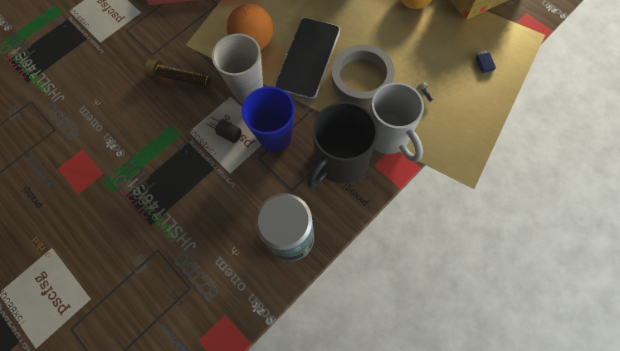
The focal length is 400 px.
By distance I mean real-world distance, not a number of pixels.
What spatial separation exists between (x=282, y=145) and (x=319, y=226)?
0.132 metres

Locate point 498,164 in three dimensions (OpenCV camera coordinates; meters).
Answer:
(0.598, -0.034, 1.270)

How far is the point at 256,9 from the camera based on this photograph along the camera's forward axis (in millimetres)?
622

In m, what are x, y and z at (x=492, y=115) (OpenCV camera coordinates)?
(0.286, -0.094, 0.625)

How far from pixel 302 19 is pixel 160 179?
1.173ft

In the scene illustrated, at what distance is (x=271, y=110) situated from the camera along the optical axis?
597mm

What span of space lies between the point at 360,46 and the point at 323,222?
291 mm

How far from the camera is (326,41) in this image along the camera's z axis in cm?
66.8

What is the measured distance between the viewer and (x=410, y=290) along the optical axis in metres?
1.158

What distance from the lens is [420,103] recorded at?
21.20 inches

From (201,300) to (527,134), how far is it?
1179 mm

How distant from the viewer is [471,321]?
1127 millimetres

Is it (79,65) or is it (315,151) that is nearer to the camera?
(315,151)

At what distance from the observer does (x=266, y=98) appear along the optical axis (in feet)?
1.865

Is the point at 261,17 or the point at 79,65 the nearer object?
the point at 261,17

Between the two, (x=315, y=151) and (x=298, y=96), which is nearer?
(x=315, y=151)

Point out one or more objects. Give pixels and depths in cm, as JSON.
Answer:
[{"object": "phone", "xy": [308, 58], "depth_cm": 65.8}, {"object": "mug", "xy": [397, 112], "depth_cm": 61.3}, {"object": "bolt", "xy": [174, 74], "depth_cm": 63.9}]

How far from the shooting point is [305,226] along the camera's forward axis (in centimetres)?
45.5
